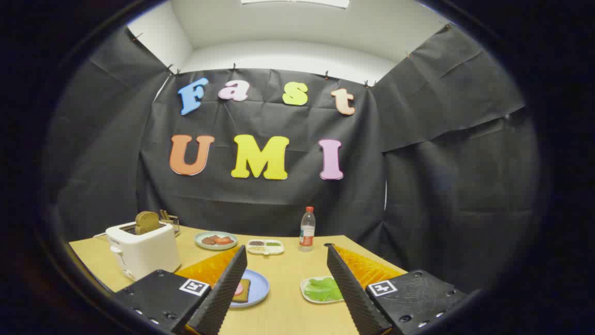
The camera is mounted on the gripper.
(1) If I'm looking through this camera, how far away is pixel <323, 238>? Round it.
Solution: around 85cm
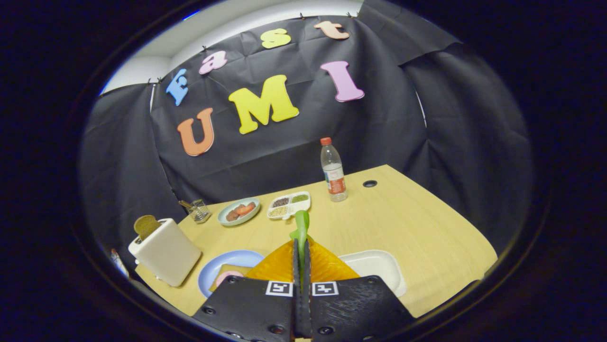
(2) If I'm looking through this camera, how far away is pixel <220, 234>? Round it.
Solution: around 46cm
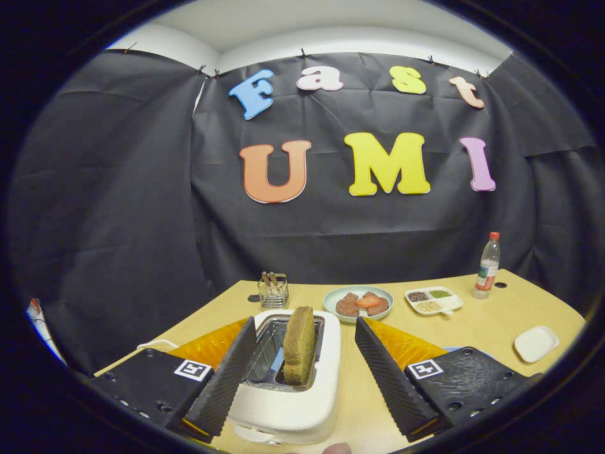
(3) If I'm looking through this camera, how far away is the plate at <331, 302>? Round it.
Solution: around 57cm
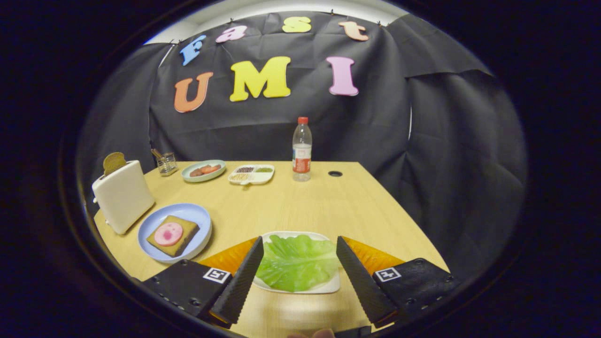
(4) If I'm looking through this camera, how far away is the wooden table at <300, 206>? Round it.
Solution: around 36cm
